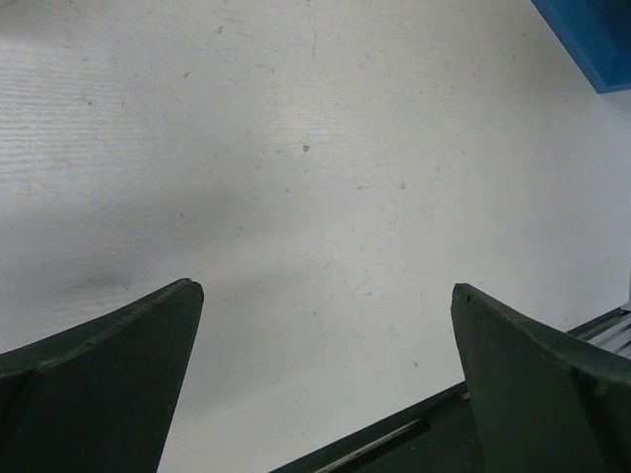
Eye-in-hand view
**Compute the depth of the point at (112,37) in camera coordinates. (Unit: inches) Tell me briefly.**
The point at (112,37) is at a depth of 8.6 inches.

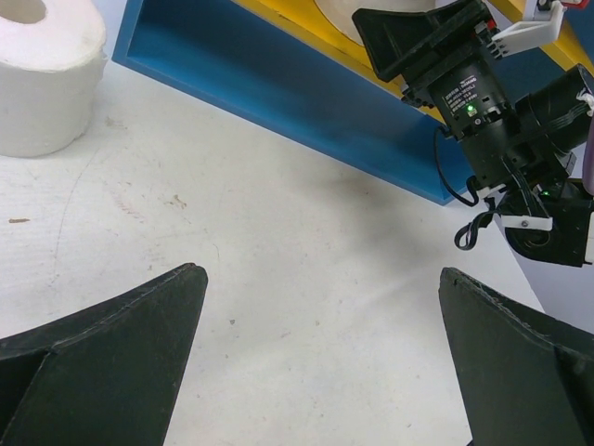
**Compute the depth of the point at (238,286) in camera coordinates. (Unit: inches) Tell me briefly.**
The point at (238,286) is at a depth of 15.5 inches.

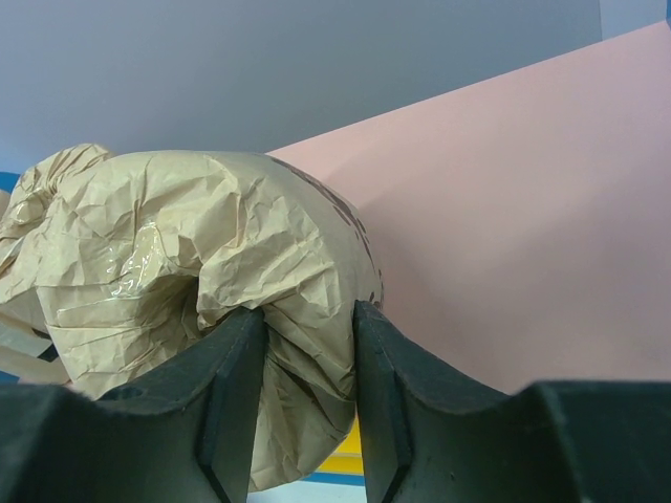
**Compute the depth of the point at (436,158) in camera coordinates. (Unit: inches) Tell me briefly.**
The point at (436,158) is at a depth of 10.9 inches.

